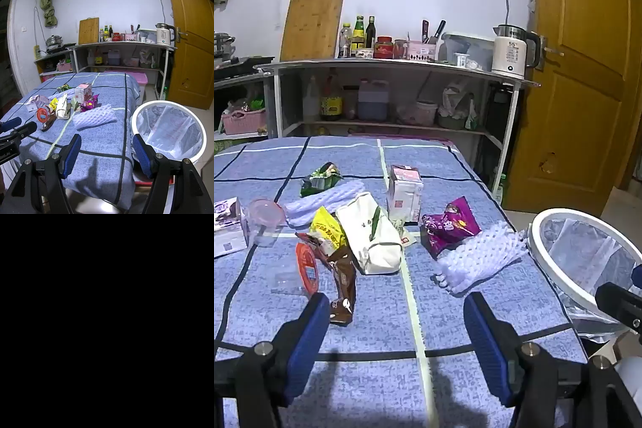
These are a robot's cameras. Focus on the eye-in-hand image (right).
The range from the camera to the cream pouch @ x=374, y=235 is 256 mm.
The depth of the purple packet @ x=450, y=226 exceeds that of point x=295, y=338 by 198 mm.
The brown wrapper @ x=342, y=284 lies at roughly 207 mm from the camera.
